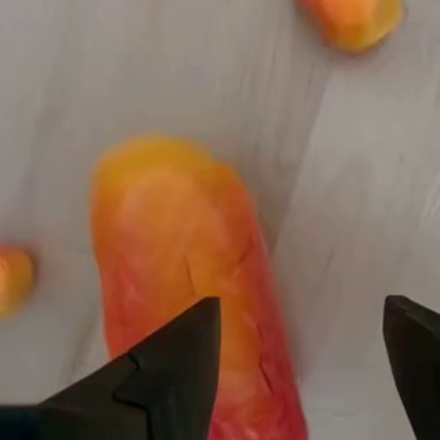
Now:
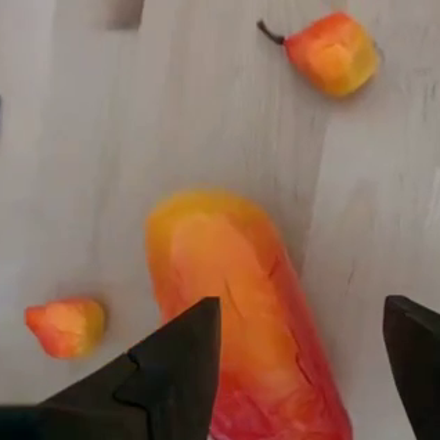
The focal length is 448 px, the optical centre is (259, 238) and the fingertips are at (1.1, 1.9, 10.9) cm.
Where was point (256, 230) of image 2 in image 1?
[229, 202]
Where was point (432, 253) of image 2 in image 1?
[423, 249]
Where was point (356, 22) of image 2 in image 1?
out of view
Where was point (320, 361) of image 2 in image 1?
[283, 363]
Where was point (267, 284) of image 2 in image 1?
[236, 268]
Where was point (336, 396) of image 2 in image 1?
[297, 403]
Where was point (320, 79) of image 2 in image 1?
[331, 22]
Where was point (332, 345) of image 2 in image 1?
[297, 343]
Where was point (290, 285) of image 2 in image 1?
[261, 271]
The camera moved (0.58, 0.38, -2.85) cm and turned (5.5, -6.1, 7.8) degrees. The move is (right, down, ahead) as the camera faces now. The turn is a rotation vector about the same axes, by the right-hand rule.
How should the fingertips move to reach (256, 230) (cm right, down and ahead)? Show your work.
Same point in image 1: (229, 202)
Lens distortion: small
Without the rotation = (229, 202) rotated by (-5.5, 6.1, -7.8) degrees = (275, 246)
Disparity in x = 275 - 256 = 19 px
Pixels from centre = 275 - 259 = 16 px
Depth = (focal length * move right - pixels from centre * move ahead) / disparity = (448 * 0.58 - 16 * (-2.85)) / 19 = (259.84 - (-45.6)) / 19 = 305.44 / 19 = 16.1 cm
Right of the camera = (x - centre x) * depth / focal length = (256 - 259) * 16.1 / 448 = -0.1 cm
Down from the camera = (y - centre y) * depth / focal length = (230 - 238) * 16.1 / 448 = -0.3 cm
From the fingertips = (right, down, depth) - fingertips = (-0.1, -0.3, 16.1) - (1.1, 1.9, 10.9) = (-1.2, -2.2, 5.2) cm
Between the fingers? no
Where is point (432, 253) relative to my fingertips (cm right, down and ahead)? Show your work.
Same point in image 1: (423, 249)
Lens distortion: small
Without the rotation = (423, 249) rotated by (-5.5, 6.1, -7.8) degrees = (483, 267)
Disparity in x = 483 - 432 = 51 px
Pixels from centre = 483 - 259 = 224 px
Depth = (focal length * move right - pixels from centre * move ahead) / disparity = (448 * 0.58 - 224 * (-2.85)) / 51 = (259.84 - (-638.4)) / 51 = 898.24 / 51 = 17.6 cm
Right of the camera = (x - centre x) * depth / focal length = (432 - 259) * 17.6 / 448 = 6.8 cm
Down from the camera = (y - centre y) * depth / focal length = (253 - 238) * 17.6 / 448 = 0.6 cm
From the fingertips = (right, down, depth) - fingertips = (6.8, 0.6, 17.6) - (1.1, 1.9, 10.9) = (5.7, -1.3, 6.7) cm
Between the fingers? no
